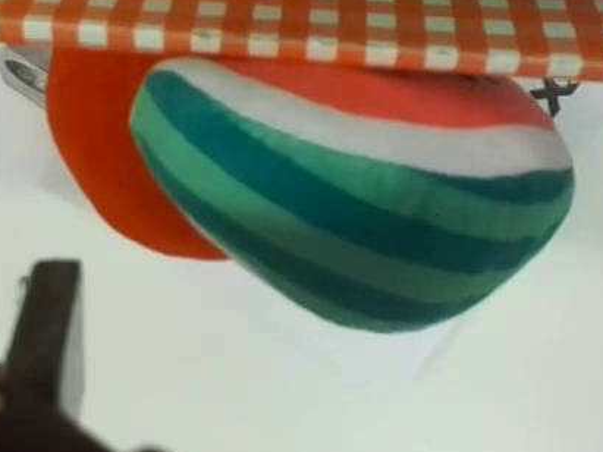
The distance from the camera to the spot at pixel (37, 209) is 12.9 in.
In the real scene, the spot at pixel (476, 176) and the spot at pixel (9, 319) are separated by 7.9 in, point to point.
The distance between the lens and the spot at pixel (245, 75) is 7.5 in.
